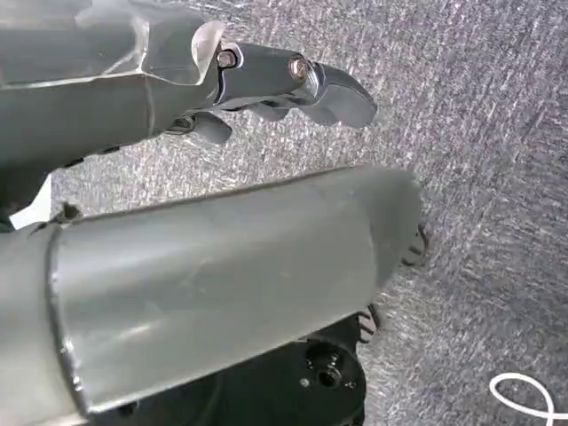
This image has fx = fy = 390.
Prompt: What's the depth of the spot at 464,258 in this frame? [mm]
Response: about 608 millimeters

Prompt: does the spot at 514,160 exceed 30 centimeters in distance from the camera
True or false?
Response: true

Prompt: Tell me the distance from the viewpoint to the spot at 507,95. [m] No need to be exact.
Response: about 0.53 meters

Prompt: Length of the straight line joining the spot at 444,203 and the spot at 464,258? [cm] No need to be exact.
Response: about 9 centimeters

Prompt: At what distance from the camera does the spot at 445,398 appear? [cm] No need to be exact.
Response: about 68 centimeters

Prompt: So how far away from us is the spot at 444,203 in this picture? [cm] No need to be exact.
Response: about 60 centimeters

